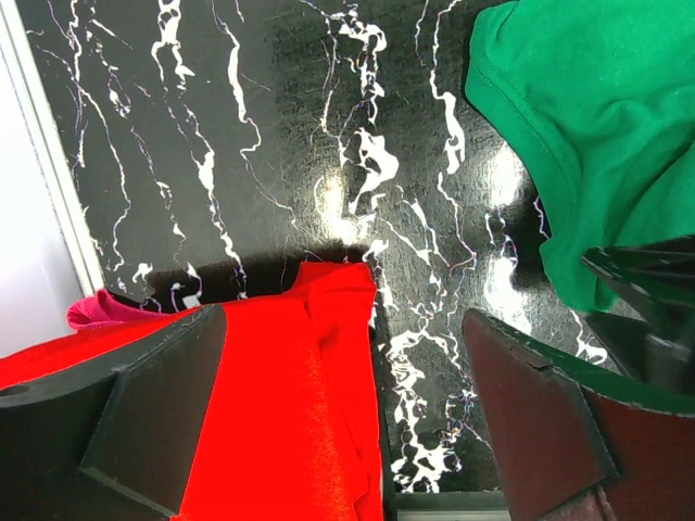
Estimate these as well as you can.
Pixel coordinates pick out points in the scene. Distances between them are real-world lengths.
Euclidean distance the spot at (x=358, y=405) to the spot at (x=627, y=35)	27 cm
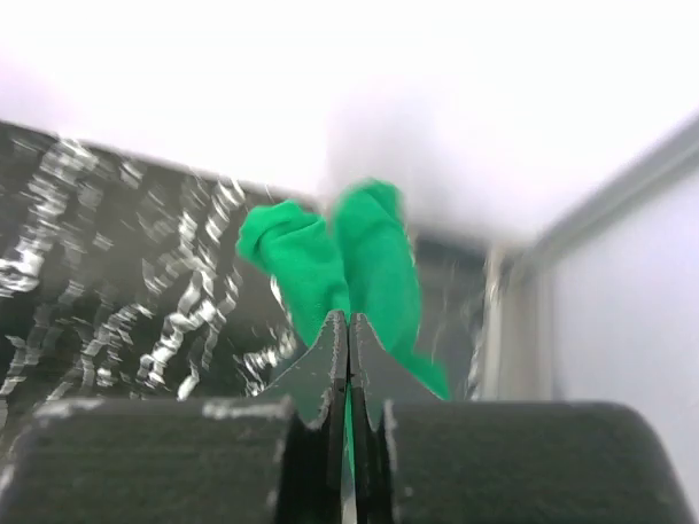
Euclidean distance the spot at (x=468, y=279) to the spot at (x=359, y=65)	34 cm
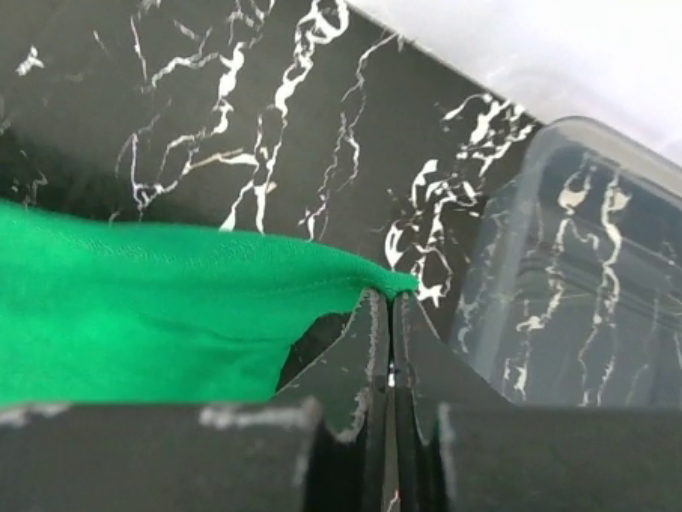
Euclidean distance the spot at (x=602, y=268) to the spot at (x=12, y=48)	40 cm
